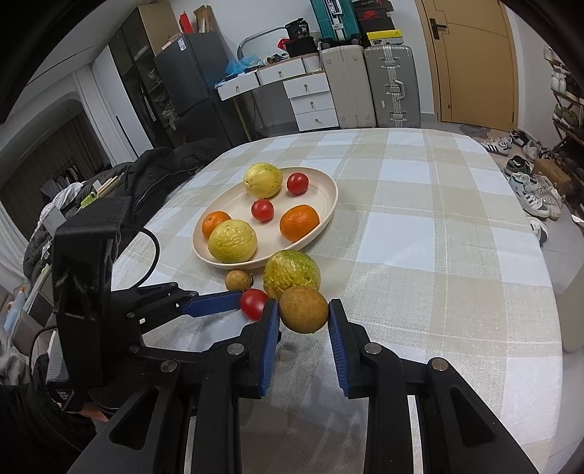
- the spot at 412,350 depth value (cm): 14.2
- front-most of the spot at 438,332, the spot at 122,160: spot at 438,332
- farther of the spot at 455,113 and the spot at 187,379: spot at 455,113
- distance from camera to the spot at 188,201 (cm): 43.8
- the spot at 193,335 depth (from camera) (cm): 20.1
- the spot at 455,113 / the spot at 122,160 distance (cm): 410.1
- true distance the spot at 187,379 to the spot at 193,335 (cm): 16.3
